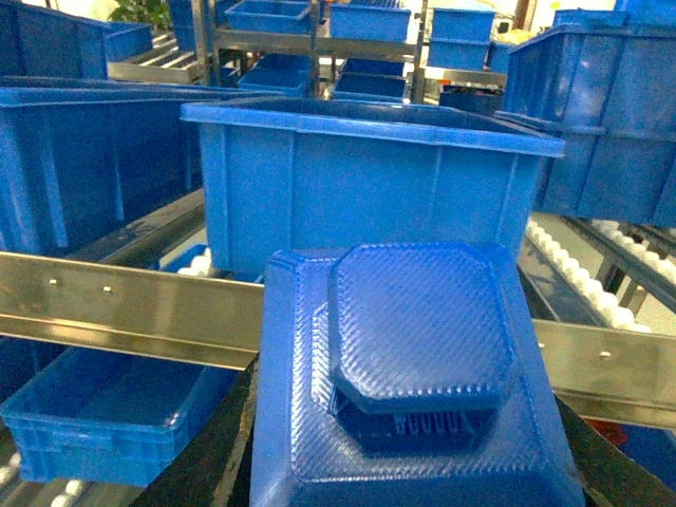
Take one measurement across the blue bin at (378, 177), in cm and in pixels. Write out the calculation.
True span ≈ 31.6 cm
Edges: (207, 190), (541, 166)
Apparent span = √((541 − 207)² + (190 − 166)²) = 335 px
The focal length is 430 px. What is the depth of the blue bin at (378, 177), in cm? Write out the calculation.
Distance = focal length × true span / apparent span = 430 × 31.6 / 335 = 40.6 cm
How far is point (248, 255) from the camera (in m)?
0.447
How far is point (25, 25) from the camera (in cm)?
97.4
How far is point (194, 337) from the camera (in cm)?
42.0
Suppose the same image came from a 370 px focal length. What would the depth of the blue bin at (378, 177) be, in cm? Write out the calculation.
Distance = focal length × true span / apparent span = 370 × 31.6 / 335 = 34.9 cm
